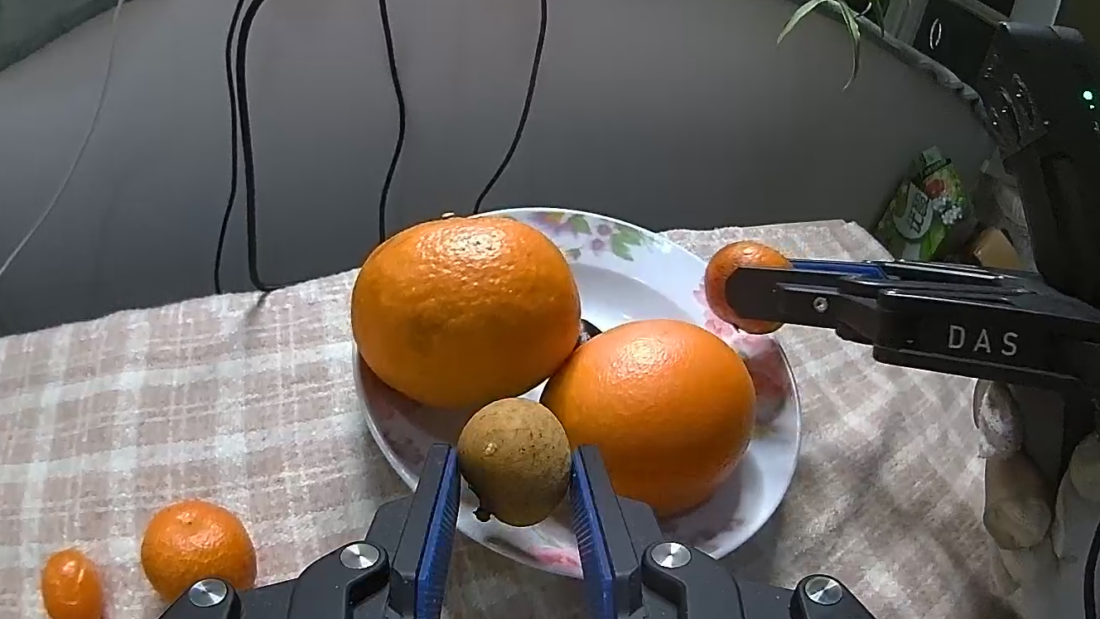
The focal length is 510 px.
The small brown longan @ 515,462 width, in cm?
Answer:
It measures about 2.5 cm.
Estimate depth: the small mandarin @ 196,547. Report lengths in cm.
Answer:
The small mandarin @ 196,547 sits about 11.4 cm away.
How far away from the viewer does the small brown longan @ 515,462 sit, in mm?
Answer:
108 mm, roughly.
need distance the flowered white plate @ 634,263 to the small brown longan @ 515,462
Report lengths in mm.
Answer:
Around 161 mm, point to point.
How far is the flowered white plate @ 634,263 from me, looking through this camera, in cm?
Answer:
Estimated at 24.5 cm.
